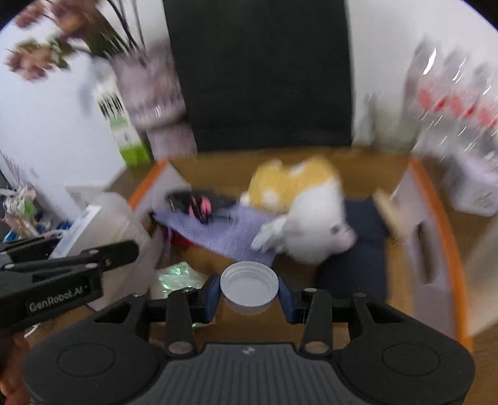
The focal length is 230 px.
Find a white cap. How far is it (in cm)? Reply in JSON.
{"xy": [249, 288], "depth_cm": 13.1}
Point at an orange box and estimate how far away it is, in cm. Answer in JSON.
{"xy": [436, 212], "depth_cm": 16.5}
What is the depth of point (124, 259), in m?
0.152
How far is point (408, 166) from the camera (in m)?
0.221
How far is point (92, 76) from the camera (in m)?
0.405
